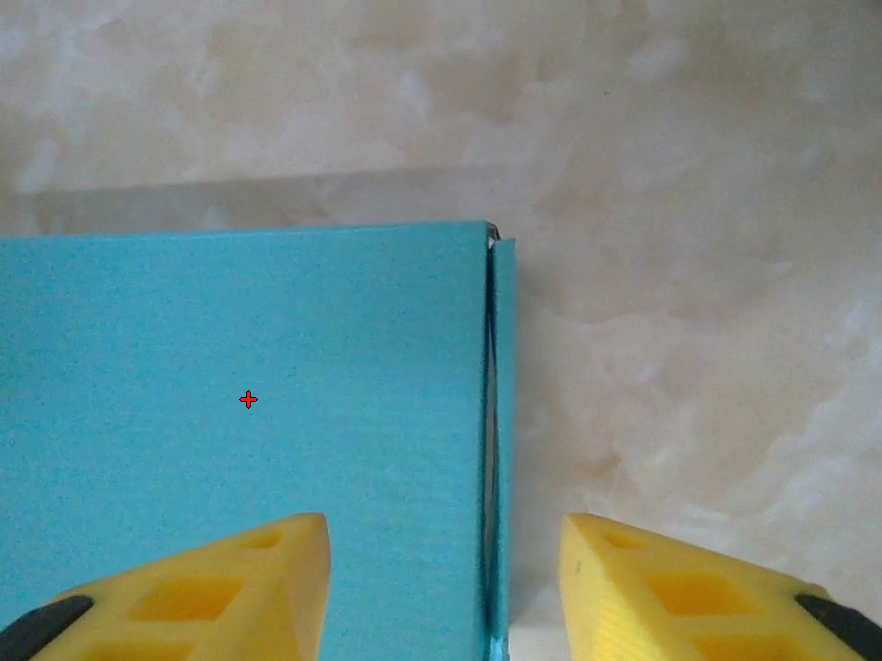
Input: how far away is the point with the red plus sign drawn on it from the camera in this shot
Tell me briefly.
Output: About 16.0 centimeters.
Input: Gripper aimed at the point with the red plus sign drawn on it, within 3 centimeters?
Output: No.
